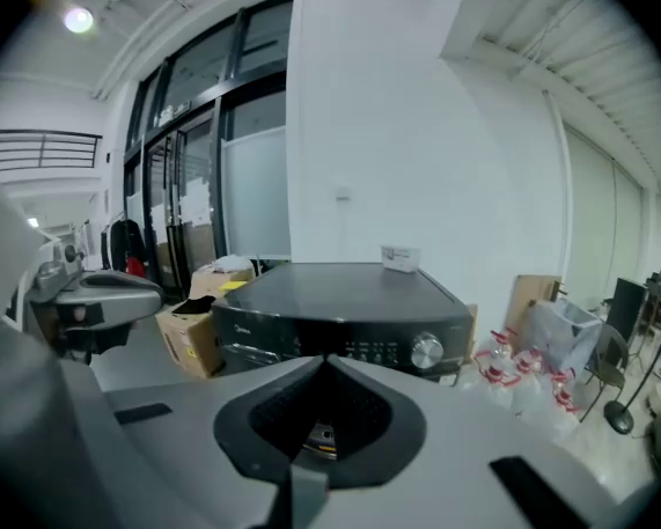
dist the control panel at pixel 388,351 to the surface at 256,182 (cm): 179.3
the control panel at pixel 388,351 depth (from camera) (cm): 29.5
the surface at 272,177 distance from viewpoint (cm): 151.2
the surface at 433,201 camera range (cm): 100.0
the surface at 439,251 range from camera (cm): 105.9
